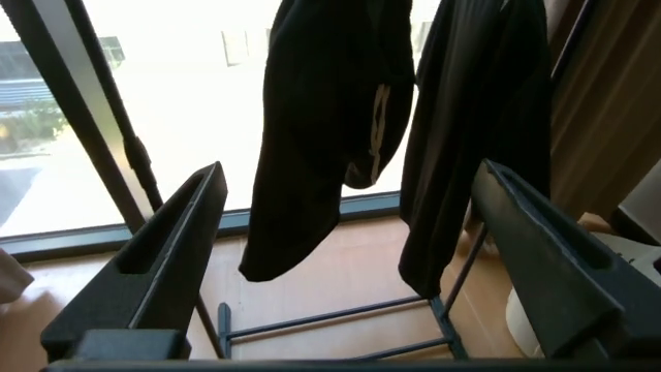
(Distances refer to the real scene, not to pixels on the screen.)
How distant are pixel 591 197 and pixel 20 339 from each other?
7.170 feet

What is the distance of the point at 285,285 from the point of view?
1322mm

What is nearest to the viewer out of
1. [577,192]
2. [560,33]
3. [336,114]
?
[336,114]

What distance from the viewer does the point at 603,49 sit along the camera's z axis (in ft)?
2.914

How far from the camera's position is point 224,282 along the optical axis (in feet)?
4.402

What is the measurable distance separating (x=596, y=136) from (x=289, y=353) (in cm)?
120.0

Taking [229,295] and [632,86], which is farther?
[229,295]

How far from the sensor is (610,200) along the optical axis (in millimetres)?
1236

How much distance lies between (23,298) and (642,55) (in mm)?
2327

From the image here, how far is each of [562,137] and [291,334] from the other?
111.2cm

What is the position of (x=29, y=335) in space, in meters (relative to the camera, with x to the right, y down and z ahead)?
(-1.145, 0.569, 1.280)

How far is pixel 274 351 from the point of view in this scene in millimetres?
1121

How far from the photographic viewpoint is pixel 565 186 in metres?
1.144

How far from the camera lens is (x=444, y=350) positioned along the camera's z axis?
113.3 cm

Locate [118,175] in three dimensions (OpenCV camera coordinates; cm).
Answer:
(-78.4, -4.6, 124.9)

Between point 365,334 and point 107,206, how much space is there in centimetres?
126.9

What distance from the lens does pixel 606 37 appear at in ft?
2.865

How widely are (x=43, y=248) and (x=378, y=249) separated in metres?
1.517

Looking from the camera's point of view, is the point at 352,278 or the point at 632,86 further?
the point at 352,278

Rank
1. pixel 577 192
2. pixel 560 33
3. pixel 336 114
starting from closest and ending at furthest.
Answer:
pixel 336 114
pixel 560 33
pixel 577 192

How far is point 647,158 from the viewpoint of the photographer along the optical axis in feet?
3.651

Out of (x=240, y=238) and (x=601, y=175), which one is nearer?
(x=601, y=175)

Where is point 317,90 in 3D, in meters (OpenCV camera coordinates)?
(-0.012, -0.121, 0.418)
